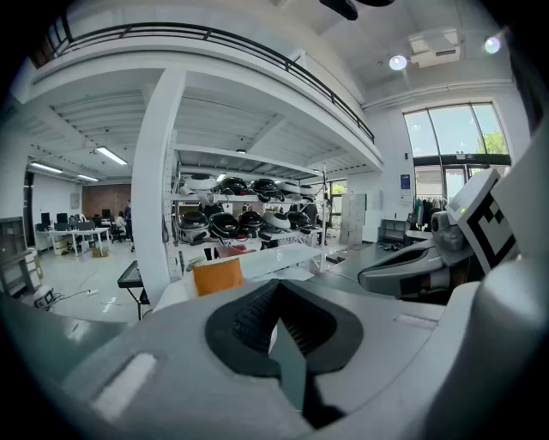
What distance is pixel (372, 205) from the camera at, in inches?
About 140.2 in from the camera.
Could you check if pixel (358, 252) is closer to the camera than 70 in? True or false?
false
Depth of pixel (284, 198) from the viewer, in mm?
That's 1341 mm.
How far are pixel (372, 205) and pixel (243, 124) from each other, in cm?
I'd say 419.5 cm.
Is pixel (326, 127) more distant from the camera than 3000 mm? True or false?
false
